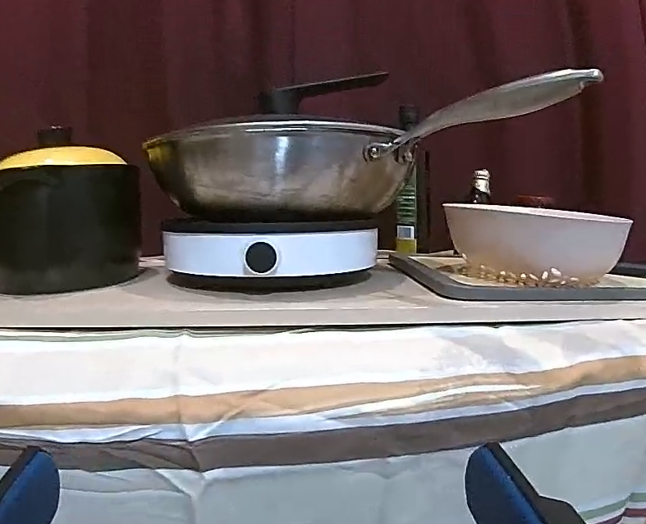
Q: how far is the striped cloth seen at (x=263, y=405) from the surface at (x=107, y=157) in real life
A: About 366 mm, straight-line.
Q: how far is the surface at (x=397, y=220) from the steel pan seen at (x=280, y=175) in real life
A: About 388 mm, straight-line.
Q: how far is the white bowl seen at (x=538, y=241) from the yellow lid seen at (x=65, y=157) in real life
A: About 512 mm, straight-line.
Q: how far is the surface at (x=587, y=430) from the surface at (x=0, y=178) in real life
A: About 656 mm, straight-line.
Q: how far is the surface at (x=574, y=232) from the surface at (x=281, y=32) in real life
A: About 634 mm, straight-line.
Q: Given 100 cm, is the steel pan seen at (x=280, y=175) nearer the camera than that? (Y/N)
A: Y
